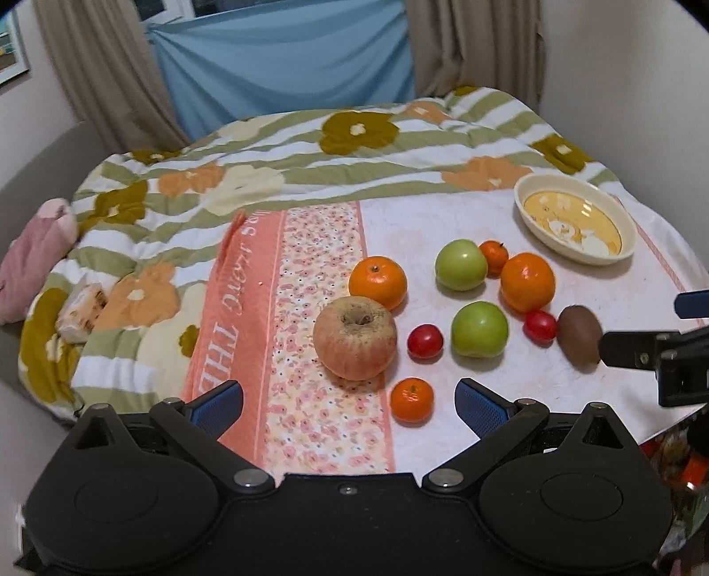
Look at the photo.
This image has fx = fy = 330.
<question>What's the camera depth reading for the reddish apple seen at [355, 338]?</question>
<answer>The distance between the camera and the reddish apple seen at [355, 338] comes out to 0.251 m.</answer>
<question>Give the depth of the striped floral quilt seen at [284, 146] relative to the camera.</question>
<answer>The distance between the lens and the striped floral quilt seen at [284, 146] is 0.980 m.</answer>
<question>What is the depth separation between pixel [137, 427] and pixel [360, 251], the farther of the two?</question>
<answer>The depth offset of pixel [360, 251] relative to pixel [137, 427] is 0.319 m.</answer>
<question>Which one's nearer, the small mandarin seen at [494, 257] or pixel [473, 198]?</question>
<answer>Between the small mandarin seen at [494, 257] and pixel [473, 198], the one closer to the camera is the small mandarin seen at [494, 257].</answer>
